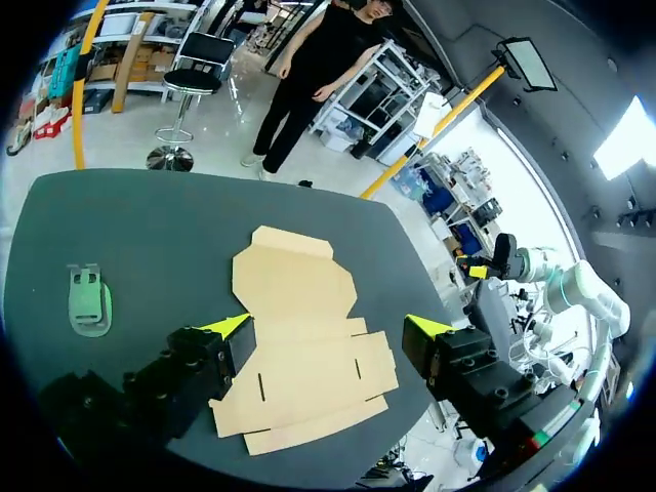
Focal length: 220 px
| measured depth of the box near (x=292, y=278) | 390 millimetres |
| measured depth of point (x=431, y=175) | 4172 millimetres |
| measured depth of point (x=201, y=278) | 284 millimetres |
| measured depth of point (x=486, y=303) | 1190 millimetres |
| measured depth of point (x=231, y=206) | 392 millimetres |
